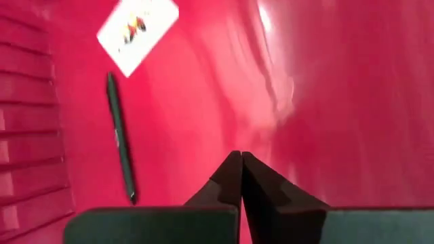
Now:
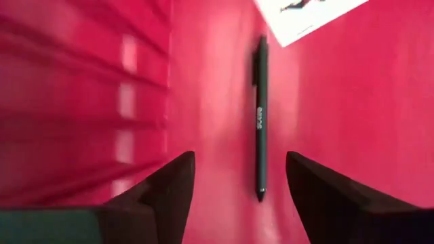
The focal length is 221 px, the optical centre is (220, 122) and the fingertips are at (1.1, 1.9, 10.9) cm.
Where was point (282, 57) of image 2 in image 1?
[129, 86]
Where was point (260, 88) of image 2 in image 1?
[113, 114]
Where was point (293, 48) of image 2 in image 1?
[135, 76]
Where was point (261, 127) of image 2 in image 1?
[120, 144]
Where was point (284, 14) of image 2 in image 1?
[123, 51]
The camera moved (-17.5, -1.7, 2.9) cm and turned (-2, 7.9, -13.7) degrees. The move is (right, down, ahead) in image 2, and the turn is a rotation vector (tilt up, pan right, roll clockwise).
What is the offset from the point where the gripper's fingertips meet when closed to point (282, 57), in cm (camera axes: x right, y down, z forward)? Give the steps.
Match in image 1: (129, 86)
Lens distortion: small
Corrected for the turn = (129, 86) rotated by (2, -7.9, 13.7) degrees = (104, 49)
Disparity in x = 104 - 282 = -178 px
Pixels from centre = 104 - 220 = -116 px
Depth = (focal length × move right - pixels from centre × move ahead) / disparity = (221 × (-17.5) - (-116) × 2.9) / (-178) = (-3867.5 - (-336.4)) / (-178) = -3531.1 / (-178) = 19.8 cm
Right of the camera = (x - centre x) × depth / focal length = (282 - 220) × 19.8 / 221 = 5.6 cm
Down from the camera = (y - centre y) × depth / focal length = (57 - 122) × 19.8 / 221 = -5.8 cm
From the fingertips = (right, down, depth) - fingertips = (5.6, -5.8, 19.8) - (1.1, 1.9, 10.9) = (4.5, -7.7, 8.9) cm
Between the fingers? no
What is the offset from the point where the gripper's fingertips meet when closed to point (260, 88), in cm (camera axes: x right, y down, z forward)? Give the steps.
Match in image 1: (113, 114)
Lens distortion: small
Corrected for the turn = (113, 114) rotated by (2, -7.9, 13.7) degrees = (79, 74)
Disparity in x = 79 - 260 = -181 px
Pixels from centre = 79 - 220 = -141 px
Depth = (focal length × move right - pixels from centre × move ahead) / disparity = (221 × (-17.5) - (-141) × 2.9) / (-181) = (-3867.5 - (-408.9)) / (-181) = -3458.6 / (-181) = 19.1 cm
Right of the camera = (x - centre x) × depth / focal length = (260 - 220) × 19.1 / 221 = 3.5 cm
Down from the camera = (y - centre y) × depth / focal length = (88 - 122) × 19.1 / 221 = -2.9 cm
From the fingertips = (right, down, depth) - fingertips = (3.5, -2.9, 19.1) - (1.1, 1.9, 10.9) = (2.4, -4.8, 8.2) cm
Between the fingers? no
